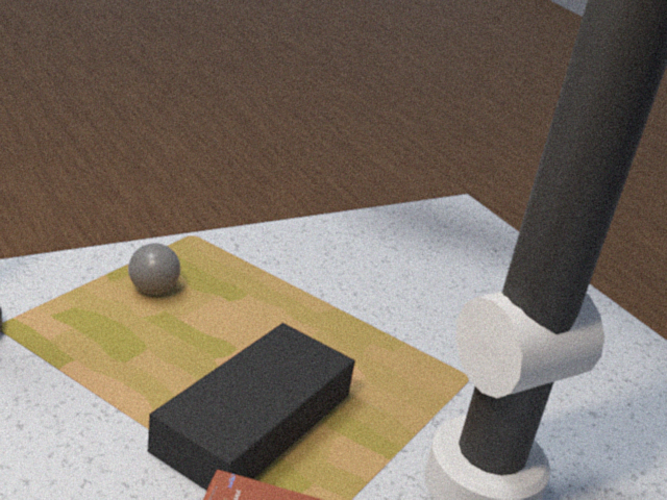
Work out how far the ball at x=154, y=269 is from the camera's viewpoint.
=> 69.5 cm
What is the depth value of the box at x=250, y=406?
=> 56.6 cm
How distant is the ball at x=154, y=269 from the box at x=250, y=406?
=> 18.0 cm
